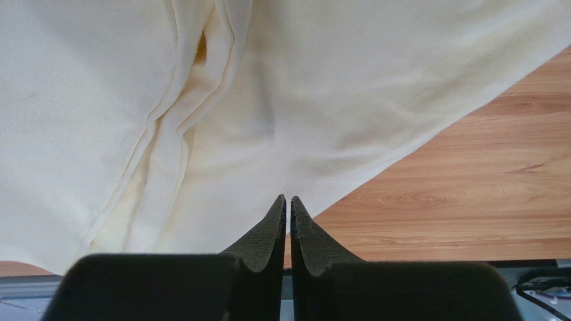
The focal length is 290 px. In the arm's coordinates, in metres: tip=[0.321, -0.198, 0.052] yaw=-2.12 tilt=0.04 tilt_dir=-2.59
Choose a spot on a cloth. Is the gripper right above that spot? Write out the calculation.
Cloth: pixel (193, 107)
Spot straight below the gripper: (286, 139)
Gap right in the picture ≈ -0.050 m
Gap up in the picture ≈ 0.026 m
Picture right, in the arm's axes = (cos(yaw), sin(yaw)) = (cos(-2.12), sin(-2.12)) = (-0.522, -0.853)
Picture up, in the arm's axes = (-sin(yaw), cos(yaw)) = (0.853, -0.522)
Move = gap right * picture right + gap up * picture up = -0.050 * (-0.522, -0.853) + 0.026 * (0.853, -0.522) = (0.048, 0.029) m
Goal = tip + move = (0.321, -0.198) + (0.048, 0.029) = (0.369, -0.169) m
Distance to move = sqrt(0.048^2 + 0.029^2) = 0.056 m
Lined up (within 0.02 m)? 0.056 >= 0.02, so no
